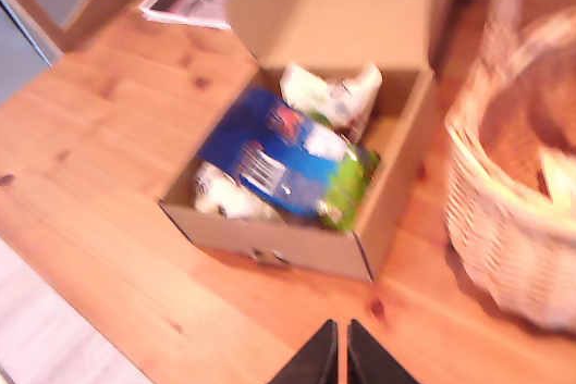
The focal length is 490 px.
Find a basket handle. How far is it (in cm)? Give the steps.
Pixel: (502, 31)
Edge pixels: (489, 15), (520, 22)
Apparent span = sqrt((520 - 489)^2 + (22 - 15)^2) = 32 px
Physical span: about 2.2 cm
Depth = focal length * physical span / apparent span = 490 * 2.2 / 32 = 33.7 cm
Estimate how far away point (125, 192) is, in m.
0.57
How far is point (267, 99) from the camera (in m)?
0.47
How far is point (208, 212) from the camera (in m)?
0.42
